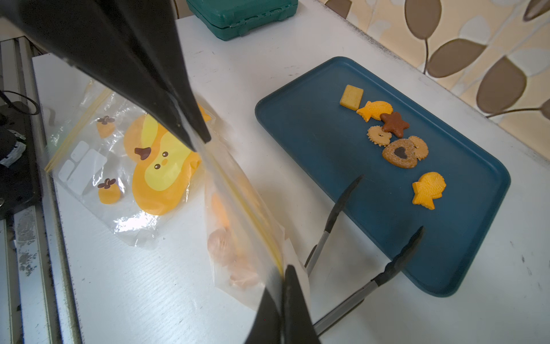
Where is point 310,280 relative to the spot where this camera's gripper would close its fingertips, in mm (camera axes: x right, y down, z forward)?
(38, 78, 144)

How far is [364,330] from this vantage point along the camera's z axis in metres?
0.219

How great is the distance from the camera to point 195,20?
50.0 centimetres

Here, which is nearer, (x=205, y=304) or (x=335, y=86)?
(x=205, y=304)

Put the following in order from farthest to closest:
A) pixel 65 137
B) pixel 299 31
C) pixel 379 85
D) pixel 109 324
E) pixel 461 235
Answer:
pixel 299 31
pixel 379 85
pixel 65 137
pixel 461 235
pixel 109 324

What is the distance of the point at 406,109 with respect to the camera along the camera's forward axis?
1.267 ft

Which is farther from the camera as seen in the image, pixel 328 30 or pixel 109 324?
pixel 328 30

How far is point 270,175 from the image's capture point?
0.303 m

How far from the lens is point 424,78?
0.439 m

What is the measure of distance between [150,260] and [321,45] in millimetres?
531

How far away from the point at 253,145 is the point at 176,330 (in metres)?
0.243

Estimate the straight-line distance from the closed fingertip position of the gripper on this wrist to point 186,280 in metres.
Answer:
0.192

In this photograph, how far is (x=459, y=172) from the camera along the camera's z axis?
324mm

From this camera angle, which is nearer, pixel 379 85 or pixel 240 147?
pixel 240 147

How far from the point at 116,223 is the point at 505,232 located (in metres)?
0.553

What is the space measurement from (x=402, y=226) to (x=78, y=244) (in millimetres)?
431

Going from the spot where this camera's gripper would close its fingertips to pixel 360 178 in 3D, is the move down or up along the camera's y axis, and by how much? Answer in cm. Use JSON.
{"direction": "up", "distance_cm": 3.6}

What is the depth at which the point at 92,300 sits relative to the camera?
218 millimetres

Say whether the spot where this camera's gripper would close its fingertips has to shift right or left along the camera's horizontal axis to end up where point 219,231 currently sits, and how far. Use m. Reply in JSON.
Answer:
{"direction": "left", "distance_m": 0.079}

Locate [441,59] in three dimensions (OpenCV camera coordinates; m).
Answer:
(0.364, -0.230, 0.431)

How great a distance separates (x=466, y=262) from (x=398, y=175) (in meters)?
0.131

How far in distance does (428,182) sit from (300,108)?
23.9cm

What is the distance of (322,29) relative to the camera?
51.5 centimetres

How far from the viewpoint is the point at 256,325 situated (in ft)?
0.206

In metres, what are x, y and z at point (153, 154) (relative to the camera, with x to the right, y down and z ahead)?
(-0.182, -0.019, 0.278)

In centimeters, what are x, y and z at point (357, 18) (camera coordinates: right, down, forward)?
(21.9, -39.4, 53.9)

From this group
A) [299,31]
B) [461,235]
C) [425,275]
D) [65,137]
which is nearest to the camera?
[425,275]
